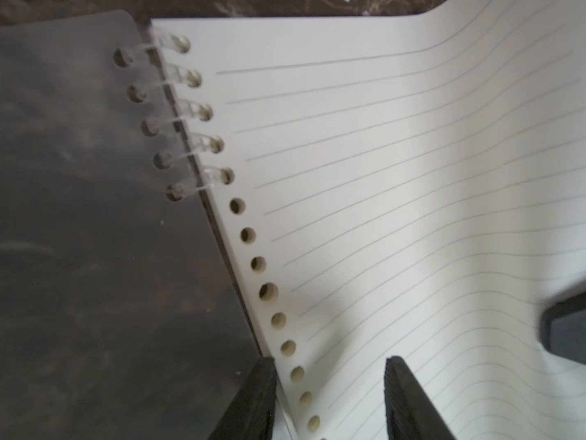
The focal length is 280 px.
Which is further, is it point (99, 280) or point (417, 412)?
point (99, 280)

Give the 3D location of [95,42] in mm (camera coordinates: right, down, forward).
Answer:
(-57, -49, 89)

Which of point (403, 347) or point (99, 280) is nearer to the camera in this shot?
point (99, 280)

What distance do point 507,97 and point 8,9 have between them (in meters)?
0.170

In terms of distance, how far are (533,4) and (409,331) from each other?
132 millimetres

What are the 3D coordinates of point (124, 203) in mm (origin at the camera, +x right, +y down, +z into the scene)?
(-50, -5, 92)

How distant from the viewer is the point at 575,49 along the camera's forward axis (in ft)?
0.275

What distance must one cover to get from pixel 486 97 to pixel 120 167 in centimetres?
14.8

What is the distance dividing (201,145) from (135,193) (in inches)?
0.95

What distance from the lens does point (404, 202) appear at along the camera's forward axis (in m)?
0.115

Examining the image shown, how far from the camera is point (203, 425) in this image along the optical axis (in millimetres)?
99

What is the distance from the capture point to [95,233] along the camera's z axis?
0.294 feet

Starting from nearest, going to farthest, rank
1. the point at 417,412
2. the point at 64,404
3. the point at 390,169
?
1. the point at 417,412
2. the point at 64,404
3. the point at 390,169

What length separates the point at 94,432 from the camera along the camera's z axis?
9.0cm

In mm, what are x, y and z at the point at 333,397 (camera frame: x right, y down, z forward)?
(17, 68, 114)

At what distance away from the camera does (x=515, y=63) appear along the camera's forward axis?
104 millimetres

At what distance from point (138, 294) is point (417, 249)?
0.350ft

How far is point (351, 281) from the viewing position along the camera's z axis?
113 mm

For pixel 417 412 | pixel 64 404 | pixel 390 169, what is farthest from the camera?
pixel 390 169

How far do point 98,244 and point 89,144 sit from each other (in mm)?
27

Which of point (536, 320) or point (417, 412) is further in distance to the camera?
point (536, 320)

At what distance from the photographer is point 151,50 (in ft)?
0.308

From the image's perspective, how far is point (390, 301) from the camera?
118 mm
